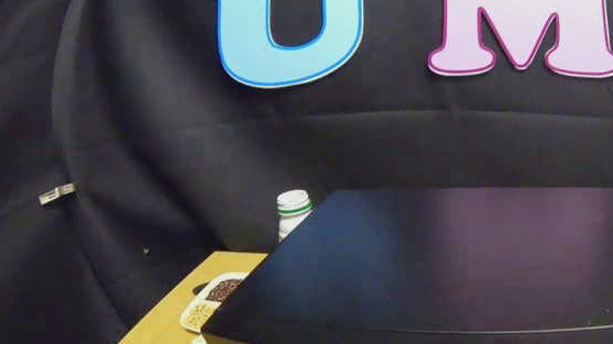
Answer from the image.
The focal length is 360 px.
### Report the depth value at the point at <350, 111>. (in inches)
25.8 inches.

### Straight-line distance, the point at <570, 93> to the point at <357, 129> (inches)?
16.0 inches.

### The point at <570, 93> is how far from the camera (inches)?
20.3 inches.

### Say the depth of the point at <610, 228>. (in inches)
7.2 inches.

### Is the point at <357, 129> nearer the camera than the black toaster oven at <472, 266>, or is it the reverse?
The black toaster oven at <472, 266>.

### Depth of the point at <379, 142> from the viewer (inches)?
25.7 inches.

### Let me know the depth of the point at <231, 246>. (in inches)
32.2 inches.

